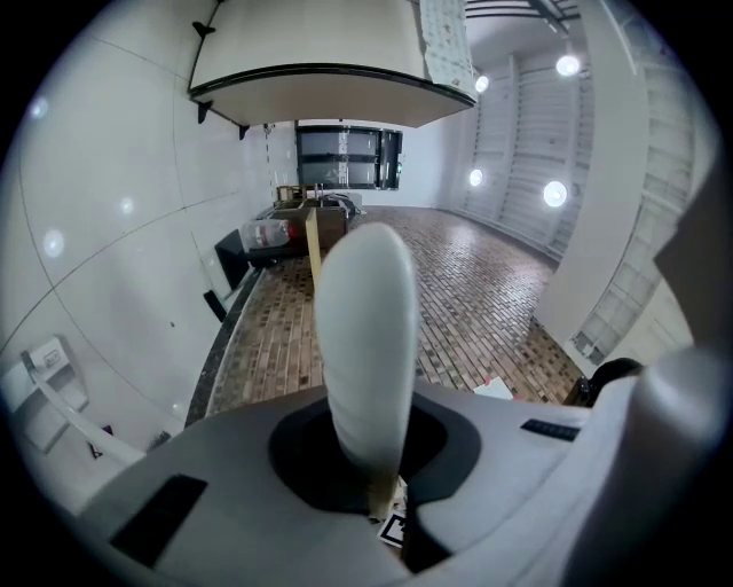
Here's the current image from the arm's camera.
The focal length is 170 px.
Question: Do you think pixel (520, 319) or pixel (479, 167) is closer to the camera?
Answer: pixel (520, 319)

Question: Which is farther out, pixel (503, 164) or pixel (465, 171)?
Answer: pixel (465, 171)

Question: How do pixel (230, 386) and pixel (345, 139) compare, which is closer to the camera?
Answer: pixel (230, 386)

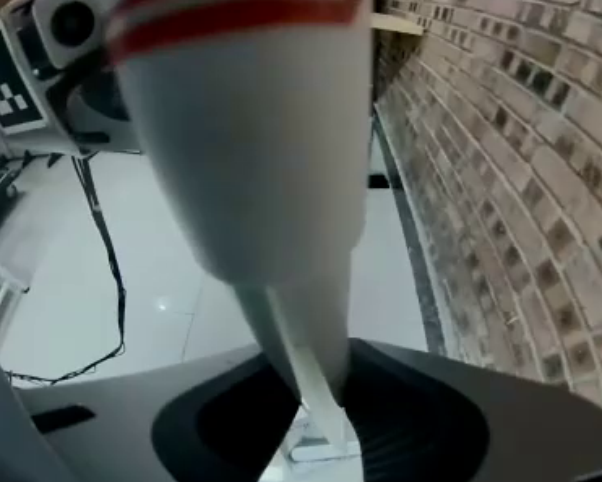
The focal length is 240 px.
Question: Do you think pixel (497, 174) or pixel (399, 116) is closer to the camera?
Answer: pixel (497, 174)

Question: Which is farther out, pixel (443, 260) or pixel (469, 77)?
Answer: pixel (443, 260)

Question: How do pixel (476, 215) and pixel (409, 101) compare, which is closer to the camera?
Answer: pixel (476, 215)

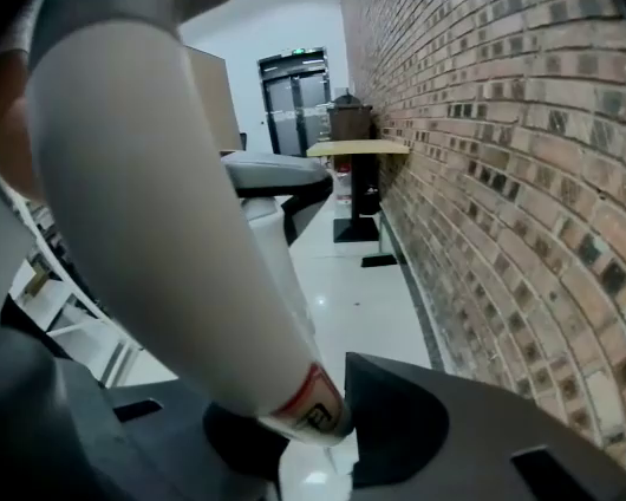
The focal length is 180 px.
Question: Do you think pixel (286, 135) or pixel (346, 137) is closer to the camera?
Answer: pixel (346, 137)

Question: Which is farther out, pixel (306, 114) or pixel (392, 344)?
Answer: pixel (306, 114)

Question: How do pixel (326, 278) and pixel (320, 218) compare, which is closer to the camera?
Answer: pixel (326, 278)

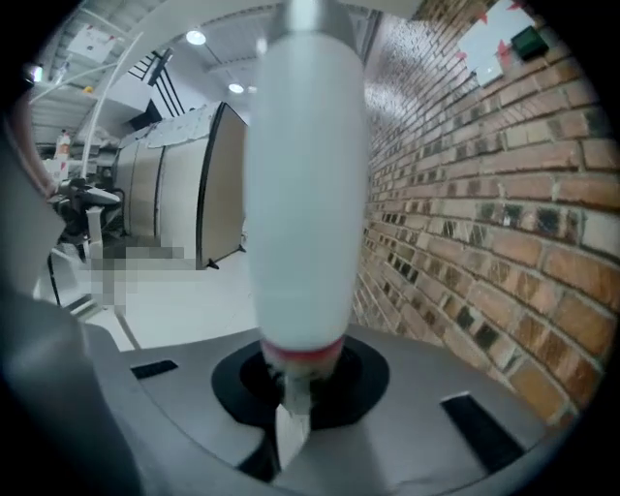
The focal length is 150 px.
Question: Do you think pixel (203, 276) or pixel (376, 222) is closer to the camera?
Answer: pixel (376, 222)

Question: Which is farther out, pixel (406, 326) or pixel (176, 178)?
Answer: pixel (176, 178)

